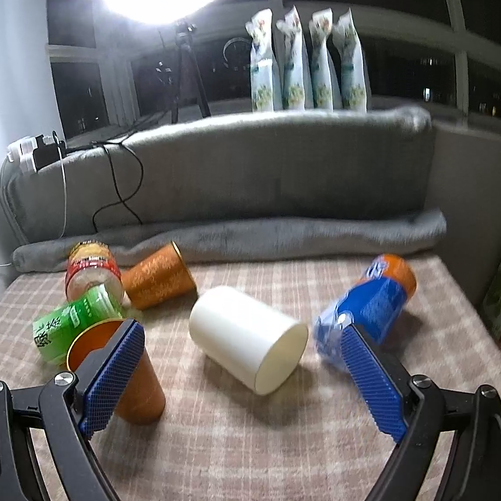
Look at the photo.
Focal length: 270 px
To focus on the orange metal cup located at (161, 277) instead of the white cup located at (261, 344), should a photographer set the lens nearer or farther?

farther

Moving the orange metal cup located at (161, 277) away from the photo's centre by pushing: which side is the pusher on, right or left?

right

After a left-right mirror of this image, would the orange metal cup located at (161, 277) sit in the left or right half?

right

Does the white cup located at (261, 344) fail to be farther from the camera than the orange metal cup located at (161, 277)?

yes

